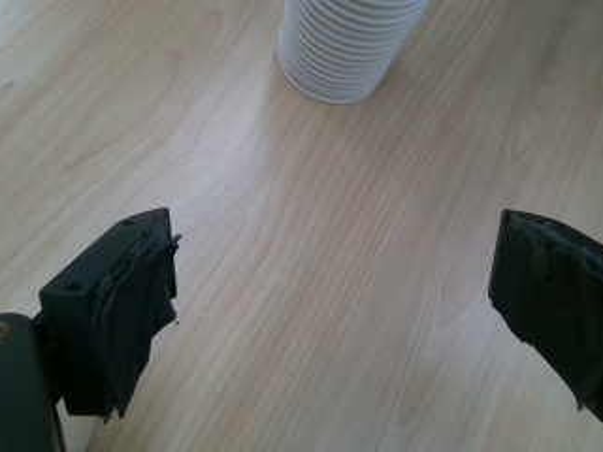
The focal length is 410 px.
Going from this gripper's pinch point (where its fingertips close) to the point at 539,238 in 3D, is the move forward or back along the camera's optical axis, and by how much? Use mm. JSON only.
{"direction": "back", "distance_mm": 29}

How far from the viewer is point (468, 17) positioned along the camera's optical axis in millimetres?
310

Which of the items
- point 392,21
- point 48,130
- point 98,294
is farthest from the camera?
point 48,130

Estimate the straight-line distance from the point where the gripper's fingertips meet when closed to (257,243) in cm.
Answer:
12.1

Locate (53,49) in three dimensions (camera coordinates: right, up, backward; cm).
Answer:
(-14.7, 10.5, -23.8)

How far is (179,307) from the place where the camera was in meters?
0.21

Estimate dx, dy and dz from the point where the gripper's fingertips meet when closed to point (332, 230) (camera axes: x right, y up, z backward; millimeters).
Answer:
(11, -1, -128)

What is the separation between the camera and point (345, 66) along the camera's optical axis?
0.758 ft

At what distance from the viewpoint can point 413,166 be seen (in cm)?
26.3

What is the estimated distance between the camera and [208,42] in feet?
0.85

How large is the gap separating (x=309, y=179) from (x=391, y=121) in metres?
0.07

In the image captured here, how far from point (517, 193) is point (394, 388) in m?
0.15

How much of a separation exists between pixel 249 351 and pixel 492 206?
0.585 feet

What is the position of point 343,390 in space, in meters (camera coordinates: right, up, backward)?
(0.022, -0.087, -0.216)

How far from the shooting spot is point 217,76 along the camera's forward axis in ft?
0.83

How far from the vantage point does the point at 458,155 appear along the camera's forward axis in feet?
0.89

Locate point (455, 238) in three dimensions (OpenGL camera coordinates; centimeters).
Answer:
(9.5, -0.8, -25.4)

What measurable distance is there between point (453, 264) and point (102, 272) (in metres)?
0.22

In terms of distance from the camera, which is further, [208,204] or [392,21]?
[208,204]

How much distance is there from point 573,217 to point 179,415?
0.27 meters

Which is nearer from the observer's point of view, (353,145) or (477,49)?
(353,145)

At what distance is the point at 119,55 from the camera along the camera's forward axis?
24.5cm

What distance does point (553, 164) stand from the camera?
0.29m

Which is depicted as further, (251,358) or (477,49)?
(477,49)

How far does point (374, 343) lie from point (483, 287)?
79mm

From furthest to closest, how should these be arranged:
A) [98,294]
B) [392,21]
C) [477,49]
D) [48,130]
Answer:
[477,49] → [48,130] → [392,21] → [98,294]

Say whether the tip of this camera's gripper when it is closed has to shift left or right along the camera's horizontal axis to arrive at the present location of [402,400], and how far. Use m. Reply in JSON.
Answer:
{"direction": "right", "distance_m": 0.047}
